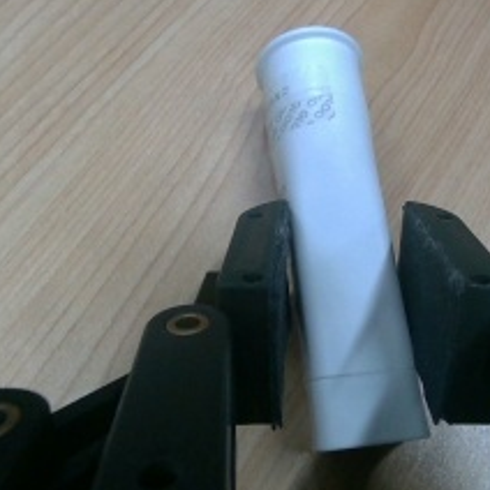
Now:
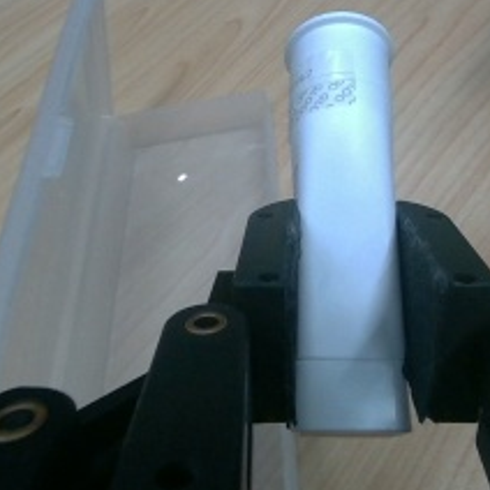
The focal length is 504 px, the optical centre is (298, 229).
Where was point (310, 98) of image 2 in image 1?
moved
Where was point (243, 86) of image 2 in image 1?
out of view
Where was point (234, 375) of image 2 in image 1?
on the gripper
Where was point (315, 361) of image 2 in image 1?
moved
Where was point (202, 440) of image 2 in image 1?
on the gripper
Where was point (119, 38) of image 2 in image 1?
out of view
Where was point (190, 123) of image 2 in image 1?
out of view
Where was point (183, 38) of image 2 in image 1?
out of view
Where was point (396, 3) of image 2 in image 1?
out of view
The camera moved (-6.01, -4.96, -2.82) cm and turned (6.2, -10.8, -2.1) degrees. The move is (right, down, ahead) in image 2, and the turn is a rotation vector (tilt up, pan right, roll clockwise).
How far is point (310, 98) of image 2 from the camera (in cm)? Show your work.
Match in image 1: it moved, so can't triangulate
Depth by eye ≈ 11.2 cm
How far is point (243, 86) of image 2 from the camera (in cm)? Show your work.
Match in image 1: out of view, so can't triangulate
Depth by eye ≈ 25.4 cm
